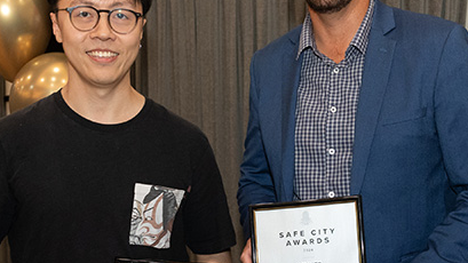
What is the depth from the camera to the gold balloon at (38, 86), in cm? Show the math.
Edges: (9, 93), (67, 64)
Real size parallel to the image plane ≈ 26.5 cm
Size in pixels = sqrt((67 - 9)^2 + (93 - 64)^2) = 65 px
Focal length ≈ 690 px
Depth = focal length * real size / size in pixels = 690 * 26.5 / 65 = 281.3 cm
